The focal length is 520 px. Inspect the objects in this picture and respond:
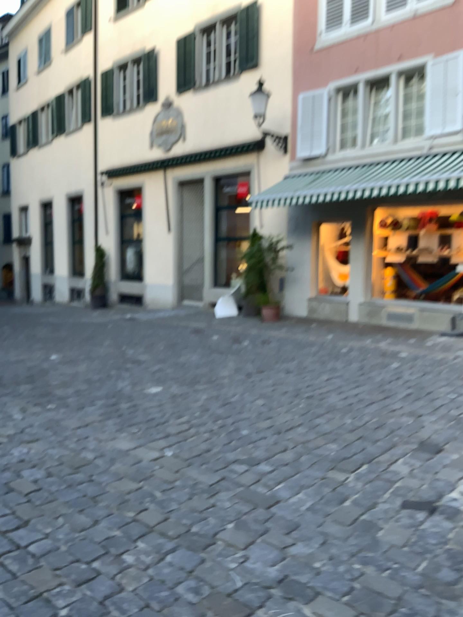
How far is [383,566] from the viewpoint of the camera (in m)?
2.19

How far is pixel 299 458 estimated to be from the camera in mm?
3326

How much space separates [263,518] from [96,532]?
31.2 inches

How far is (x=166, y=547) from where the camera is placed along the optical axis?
2.27m

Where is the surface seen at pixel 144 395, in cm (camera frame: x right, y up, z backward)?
(-77, -84, -469)

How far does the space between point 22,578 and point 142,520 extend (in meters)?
0.62

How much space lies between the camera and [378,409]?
14.4 feet

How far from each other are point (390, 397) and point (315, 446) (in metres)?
1.52

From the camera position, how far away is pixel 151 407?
4340 millimetres

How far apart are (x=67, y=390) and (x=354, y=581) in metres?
3.32

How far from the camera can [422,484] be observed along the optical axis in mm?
2967

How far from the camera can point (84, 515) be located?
2510 mm

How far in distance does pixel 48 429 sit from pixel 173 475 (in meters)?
1.19

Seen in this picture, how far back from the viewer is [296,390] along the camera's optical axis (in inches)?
196

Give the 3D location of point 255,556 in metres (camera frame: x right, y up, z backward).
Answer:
(0.11, -1.09, -2.22)

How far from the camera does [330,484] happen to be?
2961 mm

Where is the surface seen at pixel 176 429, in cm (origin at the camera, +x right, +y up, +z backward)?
(-40, -94, -382)
